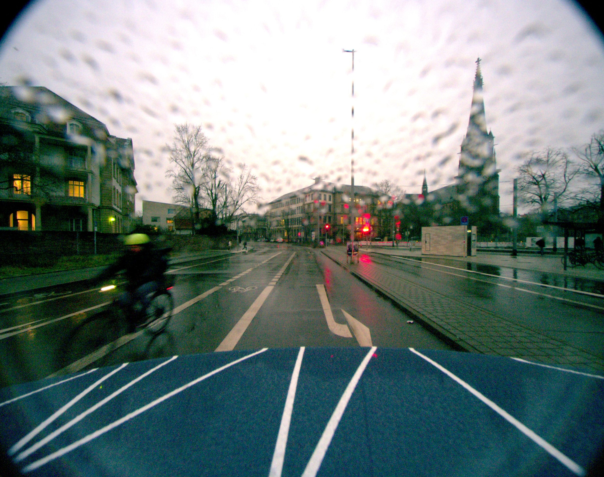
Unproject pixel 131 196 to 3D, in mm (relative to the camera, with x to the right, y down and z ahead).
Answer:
(-38530, -9828, 47463)

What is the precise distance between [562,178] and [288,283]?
211 feet

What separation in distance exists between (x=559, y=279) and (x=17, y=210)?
165 feet

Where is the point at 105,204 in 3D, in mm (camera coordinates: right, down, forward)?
(-28872, -5327, 31010)

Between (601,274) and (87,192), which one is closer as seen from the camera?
(601,274)

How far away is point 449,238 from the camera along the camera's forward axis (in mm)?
19308

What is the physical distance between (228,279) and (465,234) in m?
19.6

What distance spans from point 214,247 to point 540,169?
68181 mm

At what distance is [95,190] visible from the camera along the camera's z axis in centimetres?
3043

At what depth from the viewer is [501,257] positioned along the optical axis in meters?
18.4

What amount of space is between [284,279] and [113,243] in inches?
930

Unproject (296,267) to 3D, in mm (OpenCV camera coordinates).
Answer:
(-410, 1619, 13019)

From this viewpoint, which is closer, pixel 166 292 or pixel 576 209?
pixel 166 292

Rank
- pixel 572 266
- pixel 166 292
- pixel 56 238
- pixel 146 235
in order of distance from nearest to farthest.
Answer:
pixel 166 292, pixel 572 266, pixel 56 238, pixel 146 235

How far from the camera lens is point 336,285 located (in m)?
7.68

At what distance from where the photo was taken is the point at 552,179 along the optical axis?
4350 centimetres

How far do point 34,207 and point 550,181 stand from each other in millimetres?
83372

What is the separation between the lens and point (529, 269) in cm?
1157

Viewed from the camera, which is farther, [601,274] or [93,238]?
[93,238]

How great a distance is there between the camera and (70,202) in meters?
27.2

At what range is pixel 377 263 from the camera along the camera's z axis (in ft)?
46.9

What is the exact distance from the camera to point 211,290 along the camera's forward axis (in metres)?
7.35

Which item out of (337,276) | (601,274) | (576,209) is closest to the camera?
(337,276)
